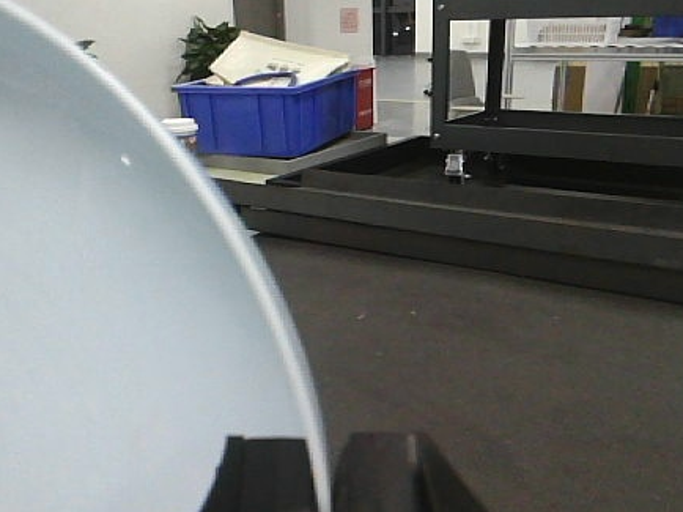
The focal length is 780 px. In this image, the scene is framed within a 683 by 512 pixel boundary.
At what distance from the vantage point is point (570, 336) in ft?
2.77

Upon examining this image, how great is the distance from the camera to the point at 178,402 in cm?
14.3

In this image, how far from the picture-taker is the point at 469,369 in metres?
0.79

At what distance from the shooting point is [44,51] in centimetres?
12.9

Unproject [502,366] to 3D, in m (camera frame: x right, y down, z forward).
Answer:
(0.162, 0.111, 0.786)

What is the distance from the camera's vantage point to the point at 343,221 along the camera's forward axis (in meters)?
1.14

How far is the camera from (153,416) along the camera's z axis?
14.4 cm

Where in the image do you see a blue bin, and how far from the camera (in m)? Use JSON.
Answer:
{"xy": [268, 112], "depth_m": 1.725}

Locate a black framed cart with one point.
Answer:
(606, 65)

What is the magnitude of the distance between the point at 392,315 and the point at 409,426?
0.797 feet

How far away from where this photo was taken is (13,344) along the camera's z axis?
0.15 m

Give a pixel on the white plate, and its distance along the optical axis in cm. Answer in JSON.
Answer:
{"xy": [25, 319], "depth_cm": 14.9}

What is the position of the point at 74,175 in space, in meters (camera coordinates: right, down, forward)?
(-0.049, -0.015, 0.144)

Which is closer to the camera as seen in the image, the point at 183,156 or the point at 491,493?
the point at 183,156

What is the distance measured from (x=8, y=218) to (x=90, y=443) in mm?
46

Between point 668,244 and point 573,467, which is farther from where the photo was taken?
point 668,244

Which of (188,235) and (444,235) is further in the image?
(444,235)

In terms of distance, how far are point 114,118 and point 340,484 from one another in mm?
71

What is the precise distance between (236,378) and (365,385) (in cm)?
63.3

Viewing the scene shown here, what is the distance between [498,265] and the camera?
1.03m
